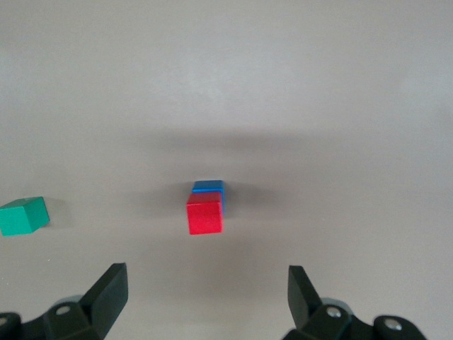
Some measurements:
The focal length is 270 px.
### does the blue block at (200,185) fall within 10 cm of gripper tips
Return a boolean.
false

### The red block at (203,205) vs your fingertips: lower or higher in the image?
higher

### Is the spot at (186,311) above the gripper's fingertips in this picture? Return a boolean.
false

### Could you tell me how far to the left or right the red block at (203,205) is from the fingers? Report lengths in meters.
left 0.022 m

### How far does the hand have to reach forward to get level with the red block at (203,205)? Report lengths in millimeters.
approximately 223 mm

